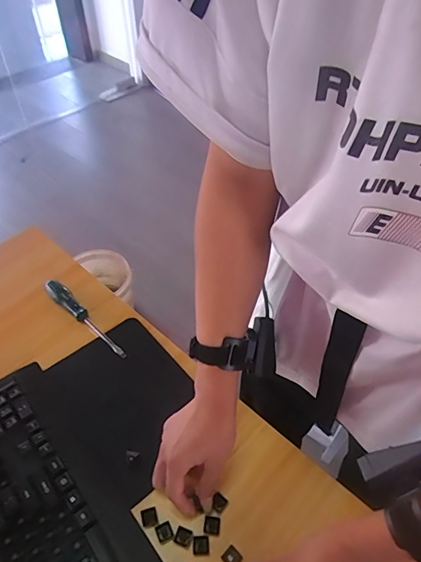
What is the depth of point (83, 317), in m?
0.655
